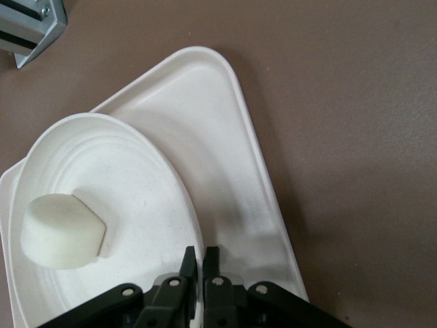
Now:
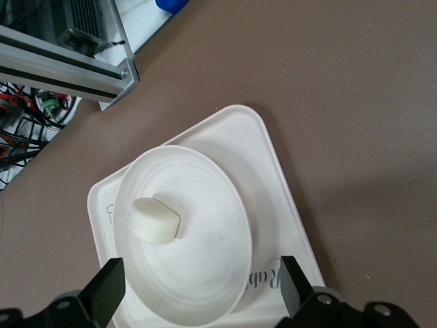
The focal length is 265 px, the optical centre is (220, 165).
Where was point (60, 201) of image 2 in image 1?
out of view
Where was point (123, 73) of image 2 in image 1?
[43, 11]
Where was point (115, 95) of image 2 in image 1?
[35, 44]
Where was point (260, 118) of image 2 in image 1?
[231, 70]
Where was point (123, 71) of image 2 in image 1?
[44, 8]
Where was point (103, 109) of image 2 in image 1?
[20, 66]
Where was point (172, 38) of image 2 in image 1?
out of view
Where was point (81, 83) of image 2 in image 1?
out of view
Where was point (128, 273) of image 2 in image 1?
[28, 306]
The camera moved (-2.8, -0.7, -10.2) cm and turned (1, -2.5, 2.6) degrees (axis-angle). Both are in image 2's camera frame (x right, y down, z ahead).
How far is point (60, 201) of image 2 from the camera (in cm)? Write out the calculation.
In image 1: out of view, so can't triangulate
Estimated depth ≈ 45.2 cm
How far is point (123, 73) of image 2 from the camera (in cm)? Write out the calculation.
In image 1: (43, 11)
Lens distortion: small
Without the rotation = (43, 11) rotated by (-1, 2.5, -2.6) degrees = (54, 29)
Parallax in x = 54 - 123 = -69 px
Pixels from centre = 54 - 220 = -166 px
Depth = (focal length × move right - pixels from centre × move ahead) / parallax = (265 × (-2.8) - (-166) × (-10.2)) / (-69) = (-742 - 1693.2) / (-69) = -2435.2 / (-69) = 35.3 cm
